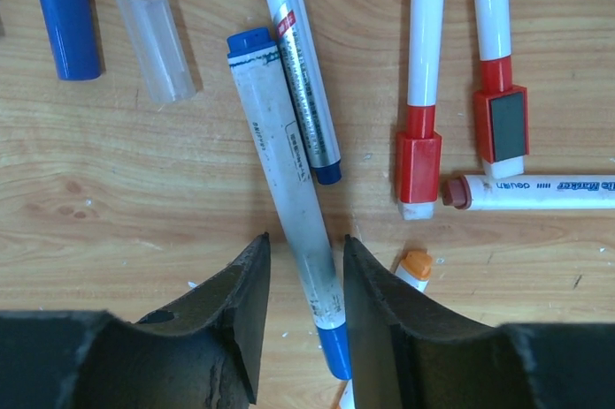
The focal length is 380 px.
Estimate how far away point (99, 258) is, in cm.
15.3
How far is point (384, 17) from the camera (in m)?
0.119
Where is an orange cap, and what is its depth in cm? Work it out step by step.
Location: (417, 262)
Edge pixels: (407, 255), (430, 272)
Size in the image = sqrt((430 - 407)^2 + (272 - 255)^2) = 29 px
True size ≈ 1.1 cm
Depth = focal length * true size / size in the image = 380 * 1.1 / 29 = 14.4 cm
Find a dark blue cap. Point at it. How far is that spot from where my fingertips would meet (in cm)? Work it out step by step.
Where the fingertips would meet: pixel (306, 245), depth ≈ 14.9 cm
Dark blue cap: pixel (249, 41), depth ≈ 10.9 cm
Ahead = object depth - fingertip depth = 10.9 - 14.9 = -4.0 cm
Right of the fingertips ≈ -1.6 cm
Down from the fingertips ≈ -6.3 cm
Straight-line distance = sqrt(ahead^2 + right^2 + down^2) = sqrt((-4.0)^2 + (-1.6)^2 + (-6.3)^2) = 7.6 cm
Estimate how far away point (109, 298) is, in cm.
16.1
